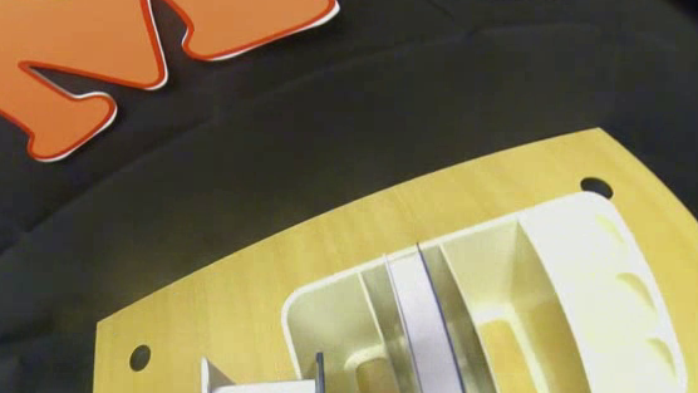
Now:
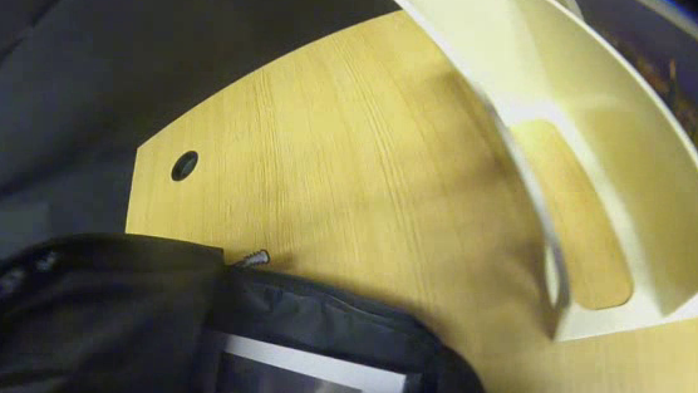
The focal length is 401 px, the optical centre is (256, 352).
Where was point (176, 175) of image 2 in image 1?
[133, 364]
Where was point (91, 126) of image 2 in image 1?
[62, 307]
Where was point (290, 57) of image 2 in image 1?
[217, 267]
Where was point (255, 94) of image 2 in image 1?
[190, 300]
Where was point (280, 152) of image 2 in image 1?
[210, 360]
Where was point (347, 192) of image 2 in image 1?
out of view
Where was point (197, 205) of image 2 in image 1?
out of view
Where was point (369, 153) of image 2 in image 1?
[269, 372]
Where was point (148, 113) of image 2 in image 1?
[107, 301]
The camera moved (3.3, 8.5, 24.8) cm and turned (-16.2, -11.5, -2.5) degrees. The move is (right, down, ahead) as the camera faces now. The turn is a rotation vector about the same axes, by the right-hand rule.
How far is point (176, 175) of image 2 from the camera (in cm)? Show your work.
Same point in image 1: (133, 364)
Lens distortion: too large to triangulate
Estimated depth ≈ 54.0 cm
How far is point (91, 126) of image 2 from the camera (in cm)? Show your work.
Same point in image 1: (62, 307)
Lens distortion: too large to triangulate
Estimated depth ≈ 52.9 cm
